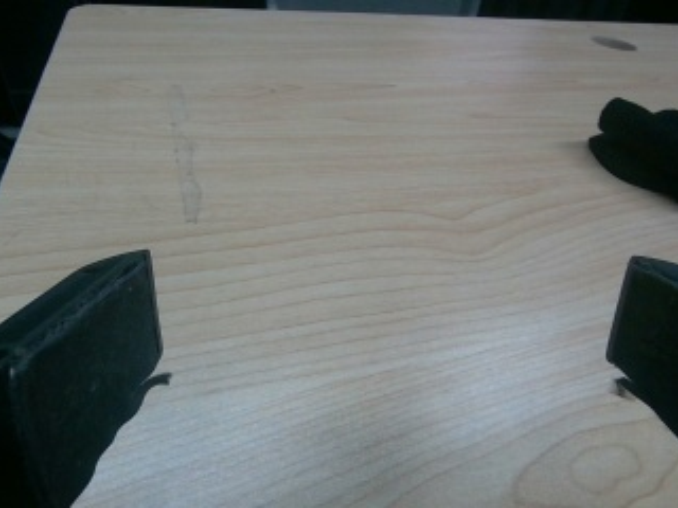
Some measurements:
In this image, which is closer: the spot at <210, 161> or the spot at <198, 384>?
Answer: the spot at <198, 384>
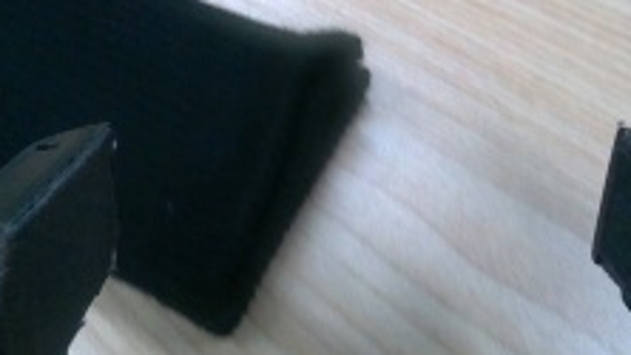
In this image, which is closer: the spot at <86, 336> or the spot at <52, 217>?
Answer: the spot at <52, 217>
